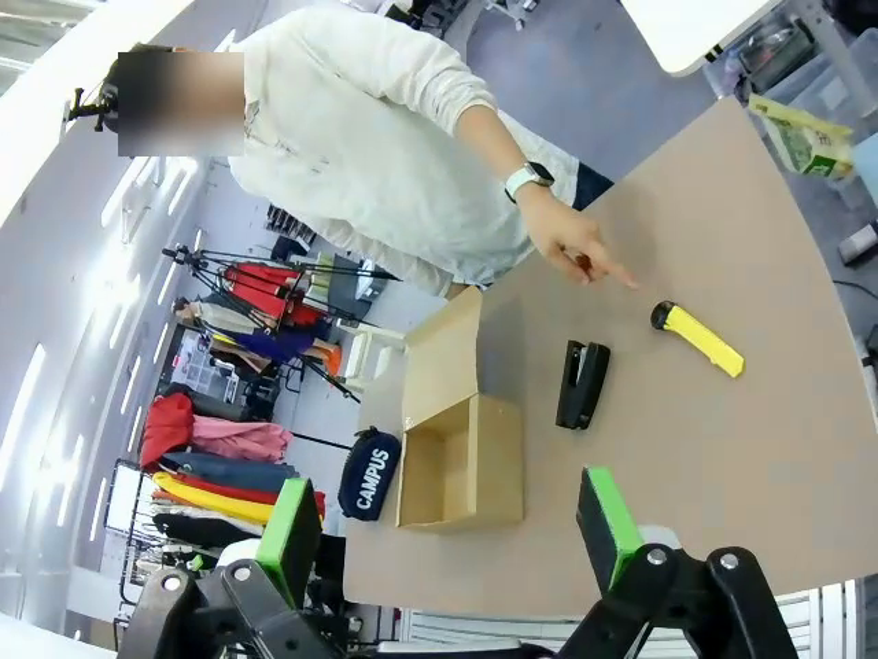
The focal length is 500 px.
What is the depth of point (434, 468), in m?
0.906
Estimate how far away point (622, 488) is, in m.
0.549
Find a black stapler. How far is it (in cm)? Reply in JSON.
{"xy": [586, 363], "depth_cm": 63.1}
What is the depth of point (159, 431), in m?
1.989
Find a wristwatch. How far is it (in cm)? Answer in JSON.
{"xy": [531, 172], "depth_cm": 61.8}
